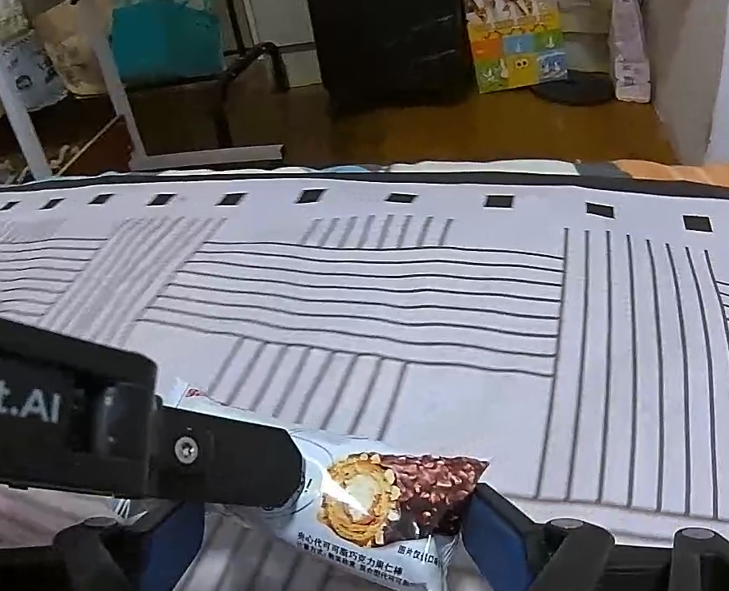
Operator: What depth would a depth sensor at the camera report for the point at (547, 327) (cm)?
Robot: 23.7 cm
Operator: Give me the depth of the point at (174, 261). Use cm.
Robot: 31.3 cm
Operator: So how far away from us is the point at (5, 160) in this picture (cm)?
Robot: 147.8 cm
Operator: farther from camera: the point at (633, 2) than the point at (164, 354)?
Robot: yes
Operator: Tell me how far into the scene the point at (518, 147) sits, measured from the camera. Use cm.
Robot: 126.2 cm
